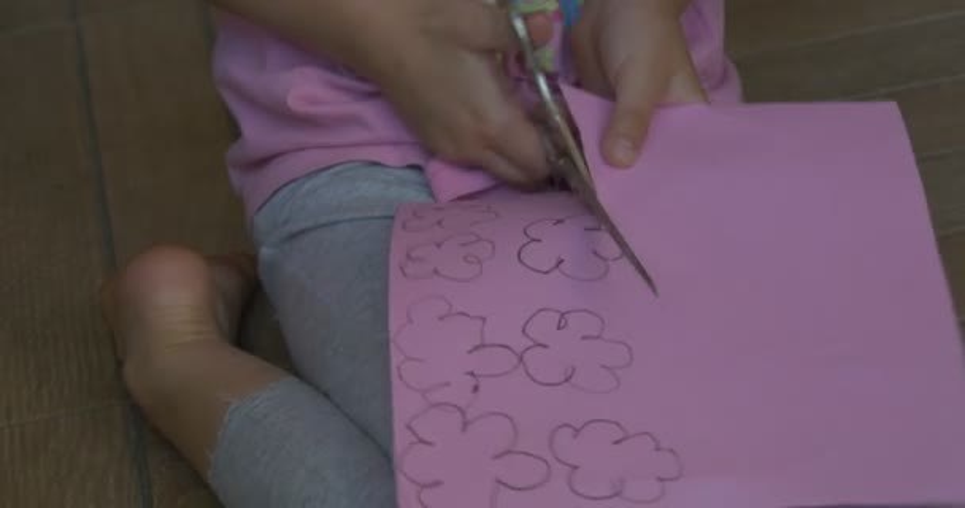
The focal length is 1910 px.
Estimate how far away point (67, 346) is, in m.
1.073
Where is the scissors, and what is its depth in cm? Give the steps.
Pixel: (569, 148)
Opposite edges: (508, 11), (654, 294)
Size in the image = √((654 − 508)² + (294 − 11)²) = 318 px
True size ≈ 14.5 cm
Depth = focal length × true size / size in the image = 1910 × 14.5 / 318 = 87.1 cm
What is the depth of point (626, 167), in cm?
86.5
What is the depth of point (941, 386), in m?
0.790
